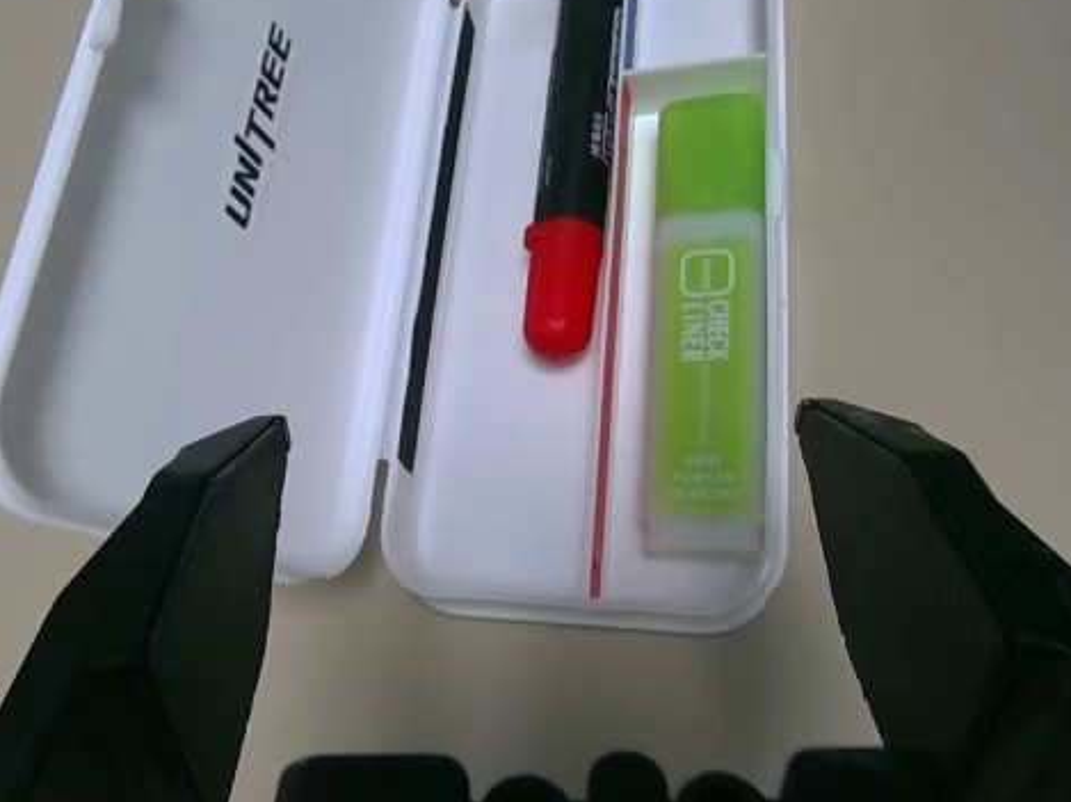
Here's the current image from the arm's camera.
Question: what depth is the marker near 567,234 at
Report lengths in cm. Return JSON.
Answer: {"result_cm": 21.6}

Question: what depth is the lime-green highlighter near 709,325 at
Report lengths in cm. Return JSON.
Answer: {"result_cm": 20.1}

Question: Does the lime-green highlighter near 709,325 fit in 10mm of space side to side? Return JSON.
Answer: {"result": false}

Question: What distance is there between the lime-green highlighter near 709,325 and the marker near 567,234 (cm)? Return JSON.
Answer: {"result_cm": 4.1}

